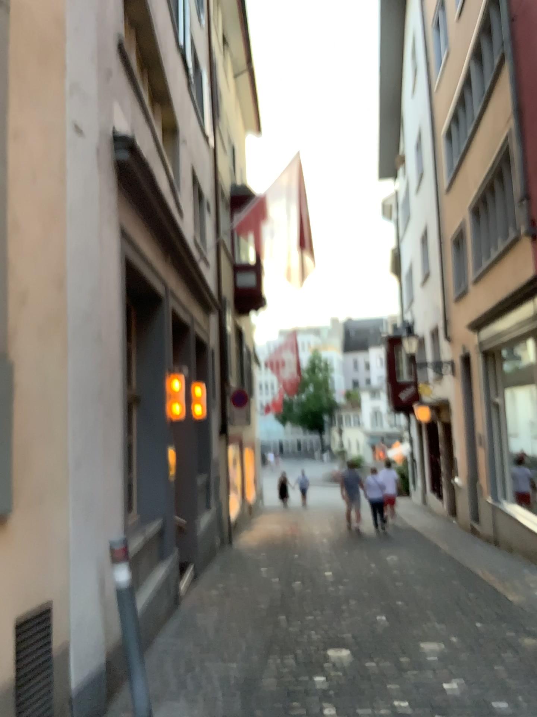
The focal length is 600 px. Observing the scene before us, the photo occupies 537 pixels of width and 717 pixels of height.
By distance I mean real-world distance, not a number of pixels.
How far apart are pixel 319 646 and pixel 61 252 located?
3249 mm

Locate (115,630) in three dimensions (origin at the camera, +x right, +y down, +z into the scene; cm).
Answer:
(-91, 166, 359)

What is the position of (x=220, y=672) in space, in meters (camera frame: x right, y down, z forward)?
(-0.32, 2.19, 4.11)

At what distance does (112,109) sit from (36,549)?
3.06m

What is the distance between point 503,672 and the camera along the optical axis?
382cm

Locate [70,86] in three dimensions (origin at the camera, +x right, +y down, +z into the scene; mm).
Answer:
(-1155, -1542, 3531)

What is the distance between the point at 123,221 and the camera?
4.78 meters

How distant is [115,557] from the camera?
11.7 ft

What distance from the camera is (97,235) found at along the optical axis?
398 centimetres

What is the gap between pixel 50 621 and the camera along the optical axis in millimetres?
3068

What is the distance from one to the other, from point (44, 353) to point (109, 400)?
1111 mm

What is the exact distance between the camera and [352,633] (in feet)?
15.0

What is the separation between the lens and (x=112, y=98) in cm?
438

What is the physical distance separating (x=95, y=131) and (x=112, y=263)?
0.90 m

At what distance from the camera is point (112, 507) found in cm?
409

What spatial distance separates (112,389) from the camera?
13.9 ft

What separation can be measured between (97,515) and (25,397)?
1161 millimetres
